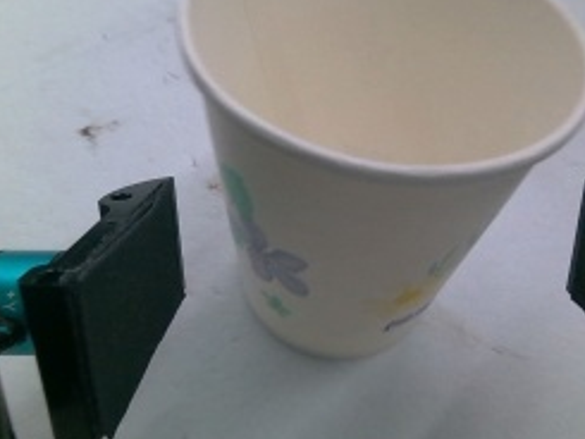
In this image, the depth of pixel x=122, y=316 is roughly 3.1 inches.
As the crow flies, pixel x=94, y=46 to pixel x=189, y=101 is 2.0 inches.
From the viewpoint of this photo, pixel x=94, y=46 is 8.3 inches away.
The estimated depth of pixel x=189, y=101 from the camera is 7.6 inches.
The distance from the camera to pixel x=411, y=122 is 4.9 inches.
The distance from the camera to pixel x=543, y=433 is 4.9 inches.
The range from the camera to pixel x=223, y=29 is 3.8 inches.
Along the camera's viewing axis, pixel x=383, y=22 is 4.5 inches out.
